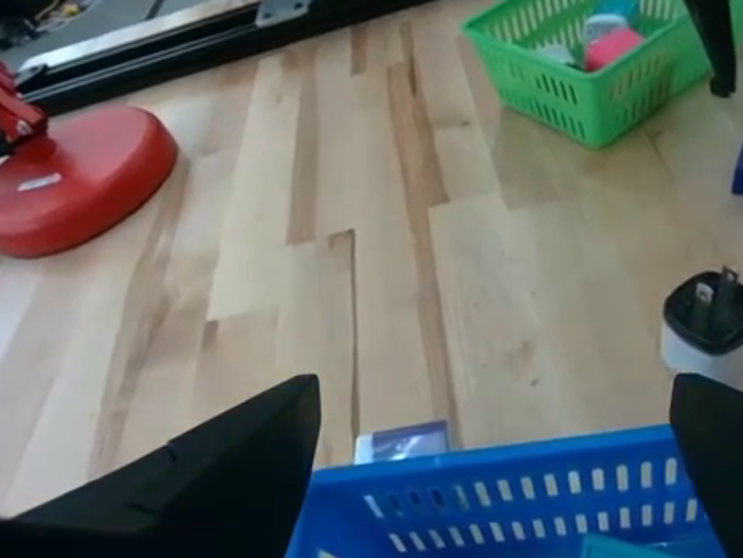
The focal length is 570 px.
**Question:** Which side of the frame must the pink charger block at <606, 43> be shifted toward so it is in line with the gripper?
**Answer:** left

**Question:** Tell me: right or left, which direction moves the gripper away from the green tray at <597, 103>?
**Answer:** left

**Question:** moving the gripper 42 cm forward: do the fingertips end up past the pink charger block at <606, 43>?
**Answer:** Yes

**Question:** To increase the distance from the pink charger block at <606, 43>, which vertical direction in the image should the gripper take?
**Answer:** down

